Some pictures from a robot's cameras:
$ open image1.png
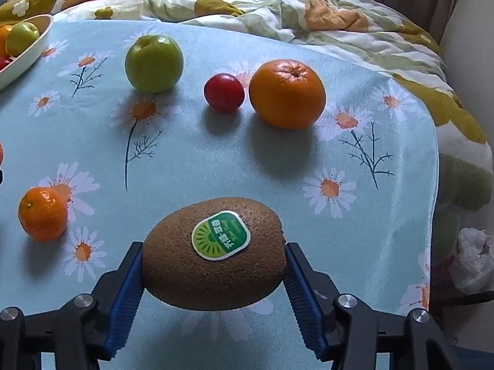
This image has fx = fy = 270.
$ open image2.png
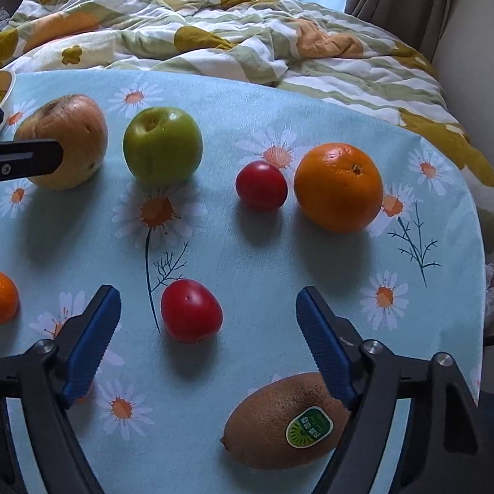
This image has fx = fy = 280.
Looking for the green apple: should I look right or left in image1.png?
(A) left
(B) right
(A) left
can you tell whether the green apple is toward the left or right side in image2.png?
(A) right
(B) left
(B) left
